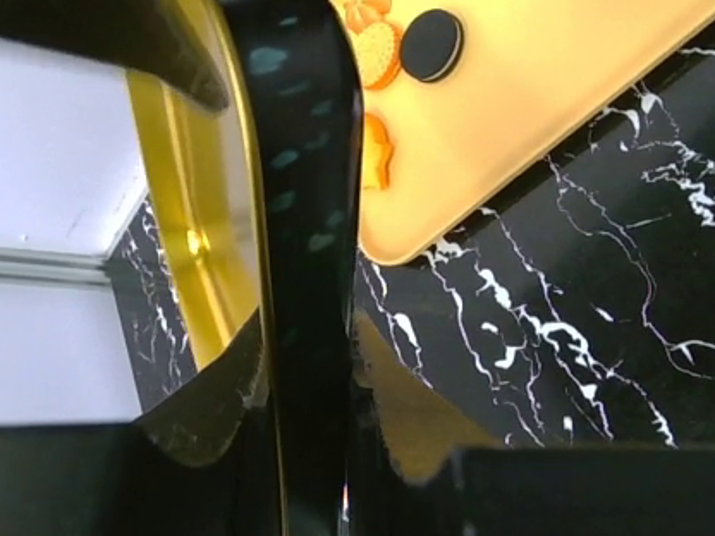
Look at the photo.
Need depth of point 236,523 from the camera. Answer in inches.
Around 2.5 in.
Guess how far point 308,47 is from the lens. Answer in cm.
Around 7.5 cm.
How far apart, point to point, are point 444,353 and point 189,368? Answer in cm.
Around 30.2 cm.
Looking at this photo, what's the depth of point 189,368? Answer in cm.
Around 62.7 cm.
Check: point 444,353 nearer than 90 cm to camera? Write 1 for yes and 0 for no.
1
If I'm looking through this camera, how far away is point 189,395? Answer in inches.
Around 3.5 in.
